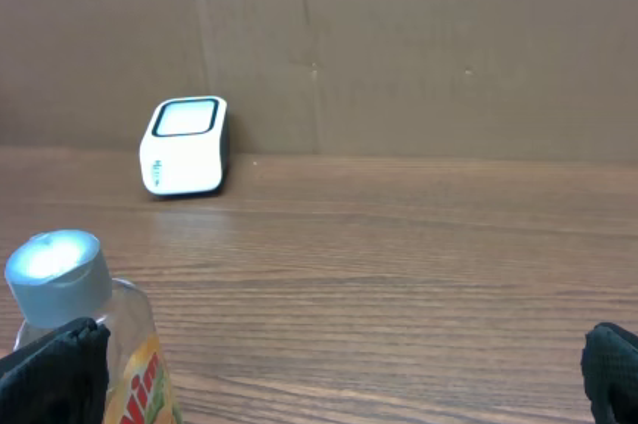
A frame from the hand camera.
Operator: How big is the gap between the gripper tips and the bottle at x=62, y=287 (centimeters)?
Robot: 12.5 centimeters.
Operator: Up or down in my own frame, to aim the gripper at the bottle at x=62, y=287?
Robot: Down.
